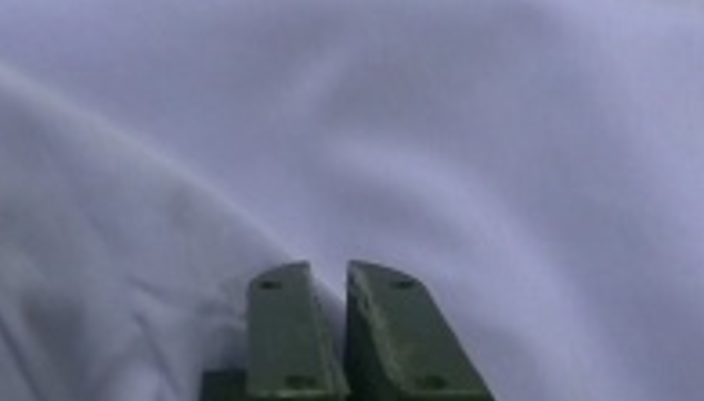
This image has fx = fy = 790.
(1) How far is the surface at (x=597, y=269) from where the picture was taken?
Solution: ~0.111 m
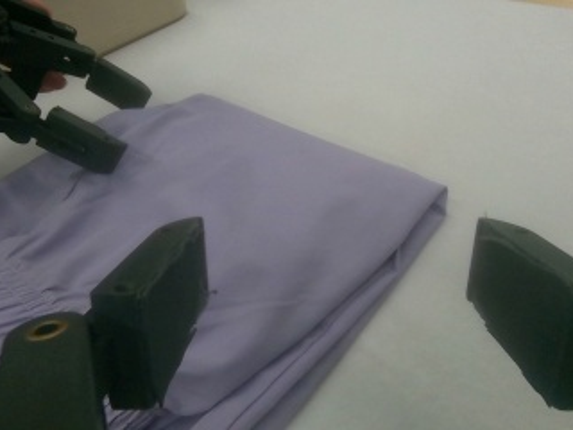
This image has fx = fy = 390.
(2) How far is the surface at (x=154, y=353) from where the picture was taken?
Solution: ~0.070 m
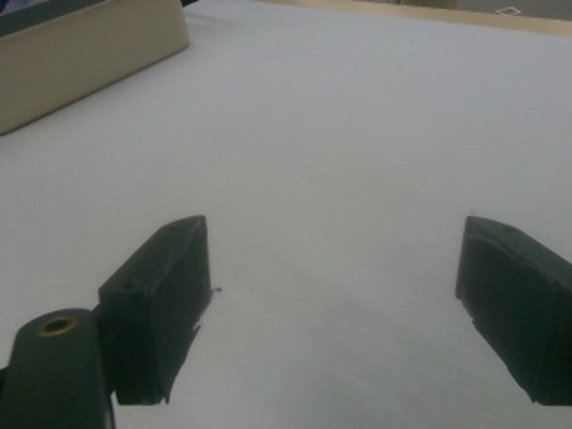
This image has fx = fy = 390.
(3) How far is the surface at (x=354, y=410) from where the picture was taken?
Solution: ~0.152 m
